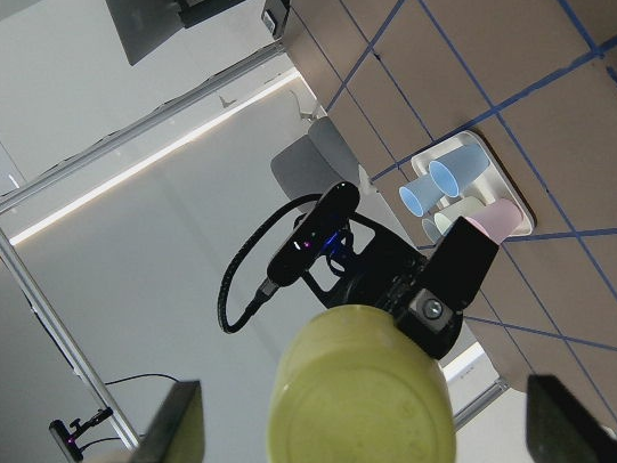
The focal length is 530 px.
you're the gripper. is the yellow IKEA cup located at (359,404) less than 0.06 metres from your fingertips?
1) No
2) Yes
1)
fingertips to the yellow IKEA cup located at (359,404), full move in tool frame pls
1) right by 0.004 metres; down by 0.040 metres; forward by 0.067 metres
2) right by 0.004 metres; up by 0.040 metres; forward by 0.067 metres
1)
